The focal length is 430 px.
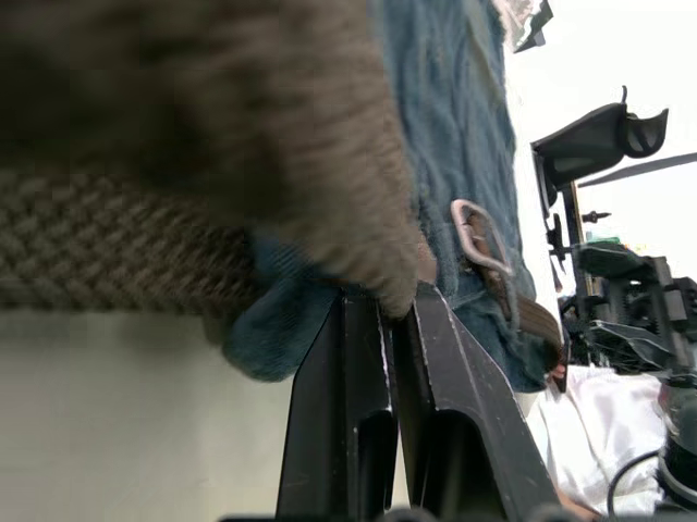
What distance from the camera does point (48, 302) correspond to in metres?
0.090

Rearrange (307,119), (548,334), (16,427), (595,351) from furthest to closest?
(548,334) > (595,351) > (16,427) > (307,119)

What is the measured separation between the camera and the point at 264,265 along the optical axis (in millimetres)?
112

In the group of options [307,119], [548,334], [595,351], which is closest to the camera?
[307,119]

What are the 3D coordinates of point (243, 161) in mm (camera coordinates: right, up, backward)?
(-16, 15, -66)

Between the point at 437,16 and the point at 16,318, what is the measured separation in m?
0.312

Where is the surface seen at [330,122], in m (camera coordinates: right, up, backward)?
(-0.003, 0.020, -0.063)

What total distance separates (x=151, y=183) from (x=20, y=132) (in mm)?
23

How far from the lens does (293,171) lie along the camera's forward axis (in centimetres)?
6.5

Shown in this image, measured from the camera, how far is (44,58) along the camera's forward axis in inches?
2.48

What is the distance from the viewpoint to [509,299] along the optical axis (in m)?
0.283

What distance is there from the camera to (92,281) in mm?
93

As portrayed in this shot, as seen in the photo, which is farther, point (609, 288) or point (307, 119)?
point (609, 288)

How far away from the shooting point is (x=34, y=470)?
8.7 cm

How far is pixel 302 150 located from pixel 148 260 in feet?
0.184

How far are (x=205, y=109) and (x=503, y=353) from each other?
0.954 feet

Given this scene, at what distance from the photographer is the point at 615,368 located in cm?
26.1

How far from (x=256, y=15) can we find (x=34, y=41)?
0.120 feet

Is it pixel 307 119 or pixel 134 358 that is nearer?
pixel 307 119

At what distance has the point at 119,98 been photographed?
6.4cm

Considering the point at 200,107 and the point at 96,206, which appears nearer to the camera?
the point at 200,107

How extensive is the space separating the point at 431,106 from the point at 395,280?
223 mm

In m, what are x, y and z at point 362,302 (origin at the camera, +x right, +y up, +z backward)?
(0.002, -0.007, -0.076)
